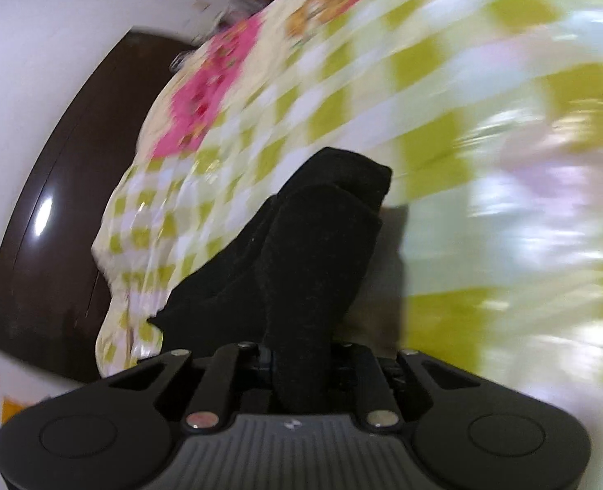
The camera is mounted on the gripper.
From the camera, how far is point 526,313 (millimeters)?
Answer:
108 millimetres
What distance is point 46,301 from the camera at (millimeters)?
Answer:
717 millimetres
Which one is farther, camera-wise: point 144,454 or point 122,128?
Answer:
Point 122,128
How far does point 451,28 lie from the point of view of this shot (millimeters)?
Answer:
192 millimetres
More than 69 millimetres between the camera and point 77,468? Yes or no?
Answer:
No
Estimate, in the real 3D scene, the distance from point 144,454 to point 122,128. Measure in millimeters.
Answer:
1219 millimetres
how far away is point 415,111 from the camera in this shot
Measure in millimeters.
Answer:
201 millimetres
